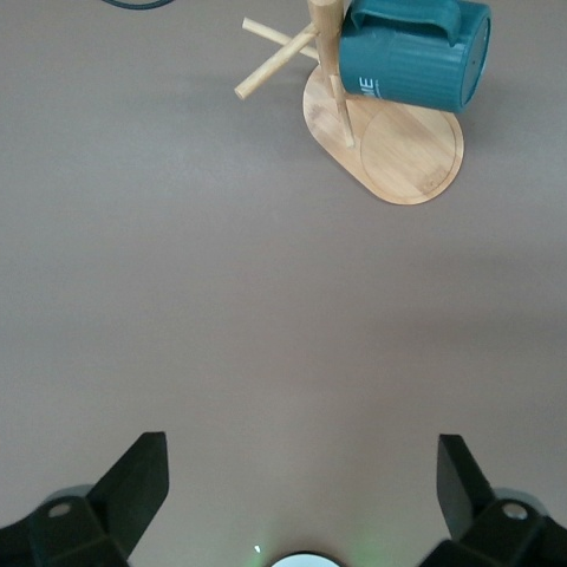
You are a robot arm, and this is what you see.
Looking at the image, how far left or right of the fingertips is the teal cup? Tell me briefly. Around 6.9 centimetres to the right.
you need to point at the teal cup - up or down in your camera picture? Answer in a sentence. It's up.
